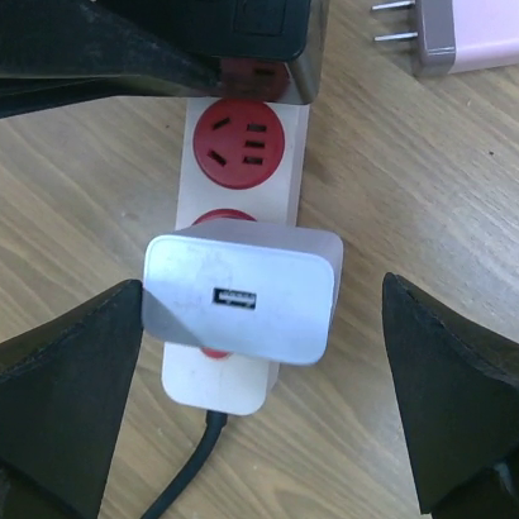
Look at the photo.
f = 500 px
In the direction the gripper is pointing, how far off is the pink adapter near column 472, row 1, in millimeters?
97 millimeters.
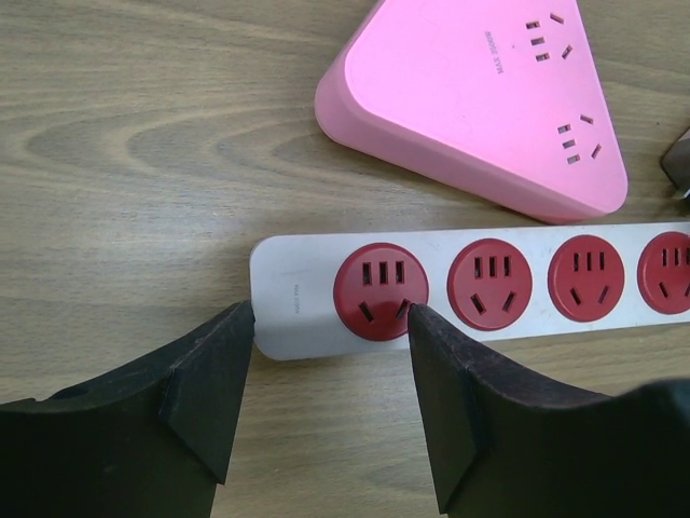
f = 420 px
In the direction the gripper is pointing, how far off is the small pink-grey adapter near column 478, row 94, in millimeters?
61 millimeters.
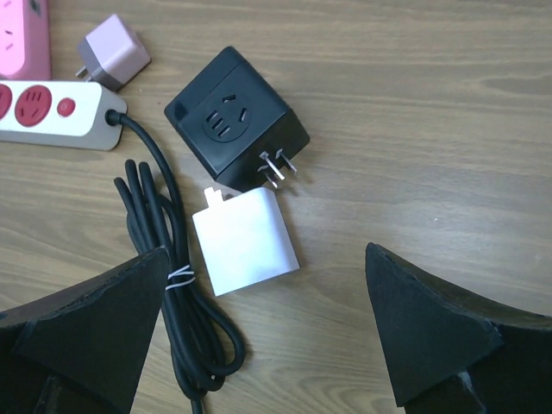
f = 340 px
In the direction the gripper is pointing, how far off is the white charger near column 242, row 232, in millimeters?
43 millimeters.
